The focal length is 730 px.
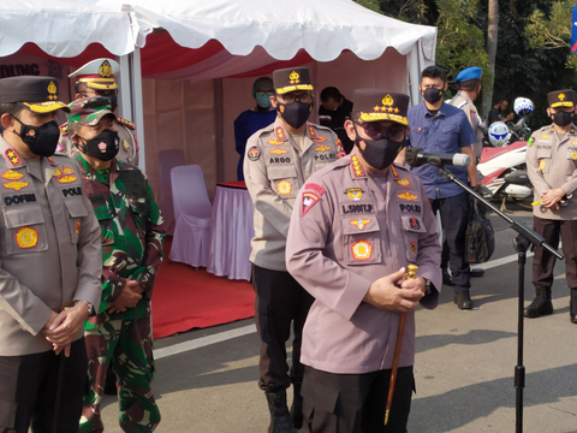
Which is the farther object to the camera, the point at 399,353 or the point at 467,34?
the point at 467,34

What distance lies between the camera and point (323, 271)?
2798 millimetres

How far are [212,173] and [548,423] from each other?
717cm

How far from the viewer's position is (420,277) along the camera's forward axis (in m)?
2.91

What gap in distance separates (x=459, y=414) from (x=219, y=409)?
1.51 meters

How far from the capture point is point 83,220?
10.7 feet

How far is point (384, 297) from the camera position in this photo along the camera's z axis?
2.76 metres

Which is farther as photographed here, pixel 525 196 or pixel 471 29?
pixel 471 29

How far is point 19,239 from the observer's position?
117 inches

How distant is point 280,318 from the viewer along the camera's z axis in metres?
4.20

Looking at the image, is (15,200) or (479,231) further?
(479,231)

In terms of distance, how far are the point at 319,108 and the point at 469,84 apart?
2.52 metres

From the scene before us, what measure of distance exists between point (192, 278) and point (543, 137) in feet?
12.4

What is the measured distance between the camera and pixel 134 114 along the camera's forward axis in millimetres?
5915

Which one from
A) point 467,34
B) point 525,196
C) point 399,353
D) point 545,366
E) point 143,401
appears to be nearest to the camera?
point 399,353

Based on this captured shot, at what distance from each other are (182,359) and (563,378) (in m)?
2.77

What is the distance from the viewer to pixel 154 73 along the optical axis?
882 cm

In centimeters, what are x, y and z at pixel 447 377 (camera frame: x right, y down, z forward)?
(112, 113, 514)

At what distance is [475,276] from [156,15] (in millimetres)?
4303

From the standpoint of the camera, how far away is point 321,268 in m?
2.80

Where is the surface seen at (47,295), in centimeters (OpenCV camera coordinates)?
(-100, 33, 307)

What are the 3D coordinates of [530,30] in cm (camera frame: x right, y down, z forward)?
(566, -434, 1702)

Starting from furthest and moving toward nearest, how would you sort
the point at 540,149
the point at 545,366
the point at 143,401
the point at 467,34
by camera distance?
the point at 467,34 → the point at 540,149 → the point at 545,366 → the point at 143,401
